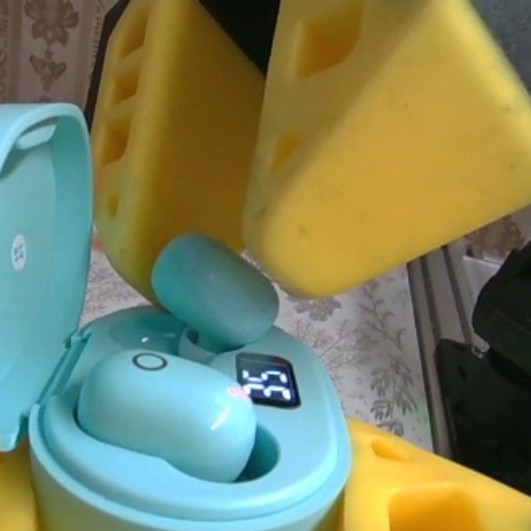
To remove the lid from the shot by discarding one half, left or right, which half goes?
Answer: left
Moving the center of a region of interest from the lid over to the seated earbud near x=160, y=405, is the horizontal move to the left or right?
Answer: right
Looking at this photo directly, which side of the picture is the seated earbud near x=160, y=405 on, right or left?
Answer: left
